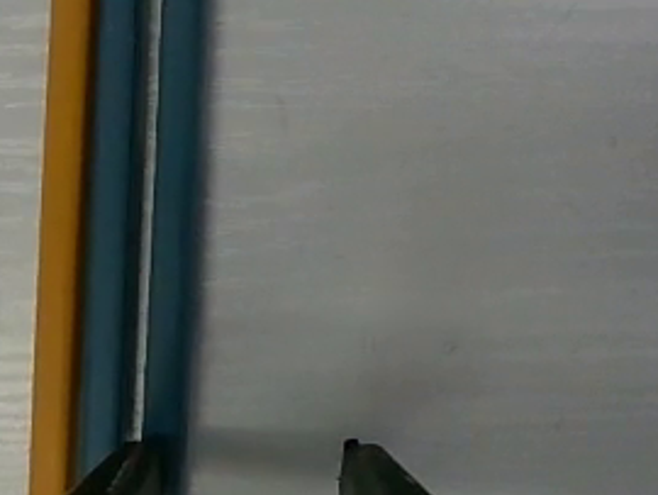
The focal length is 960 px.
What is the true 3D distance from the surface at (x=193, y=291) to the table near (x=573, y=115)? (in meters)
0.060 m
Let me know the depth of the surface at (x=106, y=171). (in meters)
0.138 m
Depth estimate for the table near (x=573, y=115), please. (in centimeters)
13.6 cm
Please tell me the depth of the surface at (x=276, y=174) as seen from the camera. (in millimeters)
139 mm
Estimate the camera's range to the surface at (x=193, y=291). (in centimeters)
14.4 cm
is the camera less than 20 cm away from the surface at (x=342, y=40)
yep
